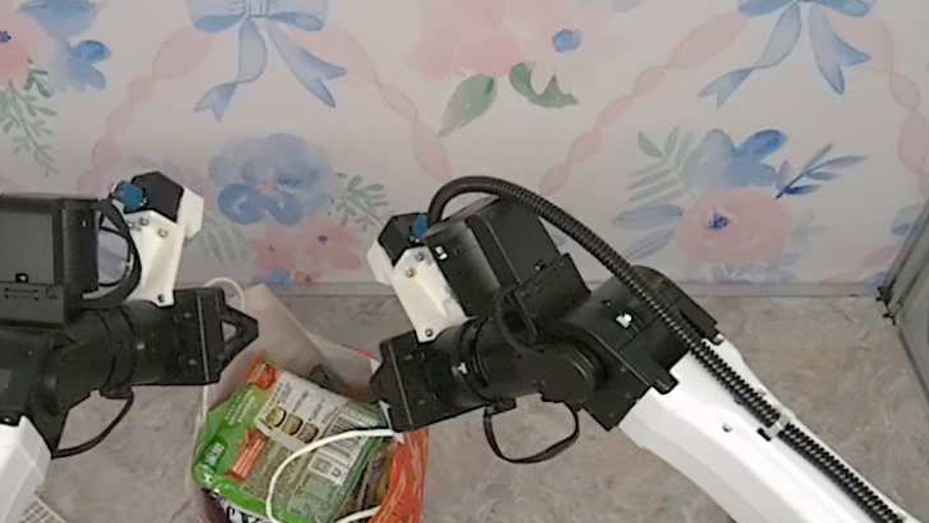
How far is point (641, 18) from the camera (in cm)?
98.9
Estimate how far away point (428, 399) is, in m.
0.66
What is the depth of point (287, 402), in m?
0.79
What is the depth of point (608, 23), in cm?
99.5
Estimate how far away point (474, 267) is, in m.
0.58
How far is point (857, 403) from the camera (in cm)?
112.6
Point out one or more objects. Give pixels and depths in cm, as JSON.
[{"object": "black corrugated cable", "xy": [700, 311], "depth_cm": 53.5}]
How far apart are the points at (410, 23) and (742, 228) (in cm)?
49.9
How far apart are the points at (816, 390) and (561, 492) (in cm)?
34.9
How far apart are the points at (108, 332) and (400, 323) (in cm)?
61.4
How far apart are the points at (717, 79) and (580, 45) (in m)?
0.16
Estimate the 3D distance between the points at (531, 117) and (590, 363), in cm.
63.2
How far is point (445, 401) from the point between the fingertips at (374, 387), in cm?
10.7
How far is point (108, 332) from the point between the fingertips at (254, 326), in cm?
15.6
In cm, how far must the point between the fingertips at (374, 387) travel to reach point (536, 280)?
22.6
